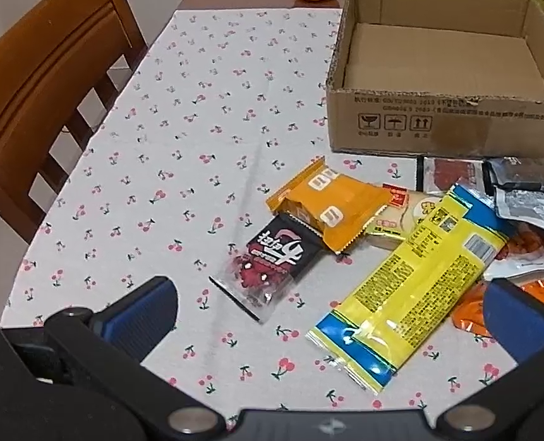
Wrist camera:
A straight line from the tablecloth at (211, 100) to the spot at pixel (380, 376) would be 0.368 m long.
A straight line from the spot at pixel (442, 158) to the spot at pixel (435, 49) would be 0.192 m long.
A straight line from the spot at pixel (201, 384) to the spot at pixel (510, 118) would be 0.348 m long.
